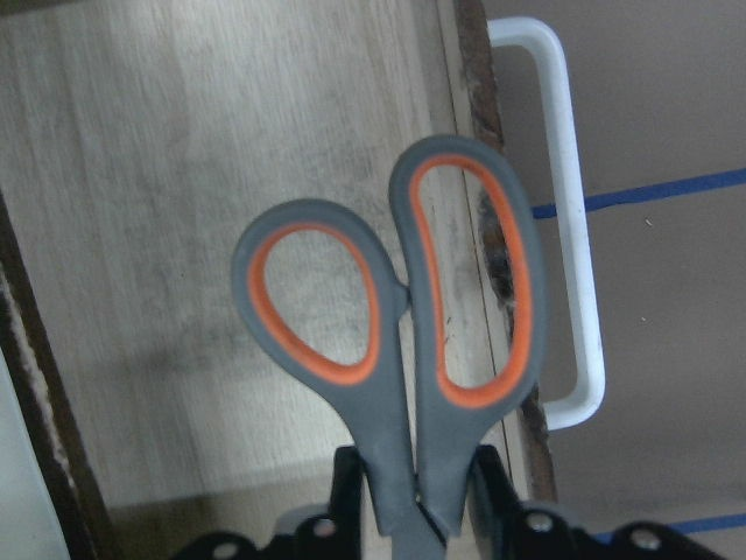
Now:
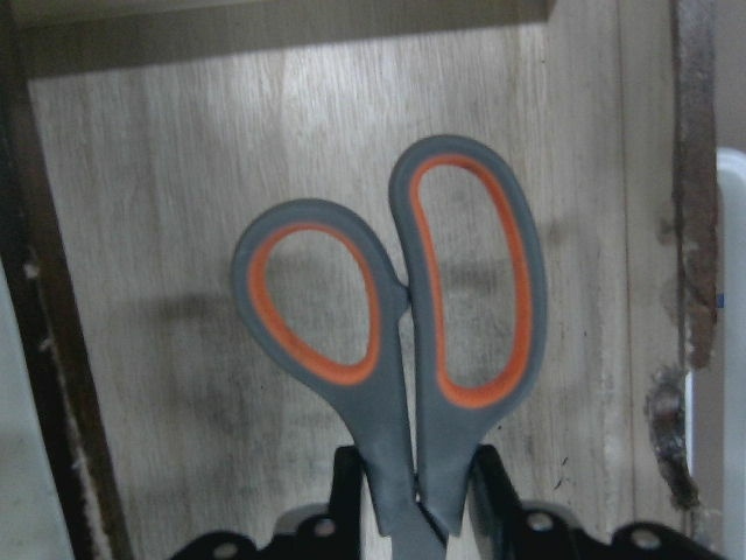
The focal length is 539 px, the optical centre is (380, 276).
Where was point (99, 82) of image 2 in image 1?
[19, 22]
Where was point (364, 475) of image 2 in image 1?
on the gripper
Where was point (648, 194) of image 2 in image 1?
[455, 56]
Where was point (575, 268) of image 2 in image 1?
hidden
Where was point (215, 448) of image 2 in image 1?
[146, 334]
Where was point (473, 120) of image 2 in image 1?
[336, 27]
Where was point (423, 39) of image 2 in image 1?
out of view
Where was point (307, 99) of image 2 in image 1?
[193, 21]
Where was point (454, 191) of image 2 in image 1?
[326, 90]
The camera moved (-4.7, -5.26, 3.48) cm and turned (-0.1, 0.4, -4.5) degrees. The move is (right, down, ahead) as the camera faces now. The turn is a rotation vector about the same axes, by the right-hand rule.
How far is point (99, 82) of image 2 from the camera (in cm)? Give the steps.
Same point in image 1: (19, 22)
Lens distortion: small
Without the rotation = (19, 22) rotated by (0.1, -0.4, 4.5) degrees = (34, -8)
Disparity in y = -8 - 82 = -90 px
Pixels from centre = -8 - 276 = -284 px
Depth = (focal length * move down - pixels from centre * move ahead) / disparity = (539 * (-5.26) - (-284) * 3.48) / (-90) = (-2835.14 - (-988.32)) / (-90) = -1846.82 / (-90) = 20.5 cm
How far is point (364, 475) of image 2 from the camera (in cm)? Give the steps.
Same point in image 1: it moves with the camera, so can't triangulate
Depth ~ 14.2 cm
